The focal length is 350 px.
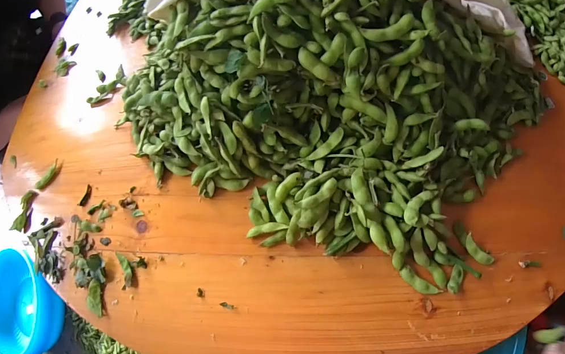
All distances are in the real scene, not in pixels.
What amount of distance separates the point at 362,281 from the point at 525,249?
0.196m

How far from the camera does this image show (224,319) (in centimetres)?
33.4

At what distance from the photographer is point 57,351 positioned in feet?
3.261

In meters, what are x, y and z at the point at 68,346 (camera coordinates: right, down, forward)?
(-0.821, 0.569, 1.002)

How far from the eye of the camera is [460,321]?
11.94 inches

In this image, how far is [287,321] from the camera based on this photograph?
32.6 cm

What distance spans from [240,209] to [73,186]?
251mm

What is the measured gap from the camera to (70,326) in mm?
1035

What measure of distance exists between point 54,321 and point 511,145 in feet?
4.424

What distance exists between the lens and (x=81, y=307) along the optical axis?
0.352 m

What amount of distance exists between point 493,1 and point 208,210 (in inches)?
19.36

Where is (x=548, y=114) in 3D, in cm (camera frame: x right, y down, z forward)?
(36.6, -10.1, 38.4)

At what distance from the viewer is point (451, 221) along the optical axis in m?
0.346

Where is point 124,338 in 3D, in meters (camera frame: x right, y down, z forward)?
(-0.185, 0.171, 0.335)

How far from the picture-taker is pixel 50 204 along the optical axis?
0.417 m

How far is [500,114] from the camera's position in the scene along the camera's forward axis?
37.1 centimetres
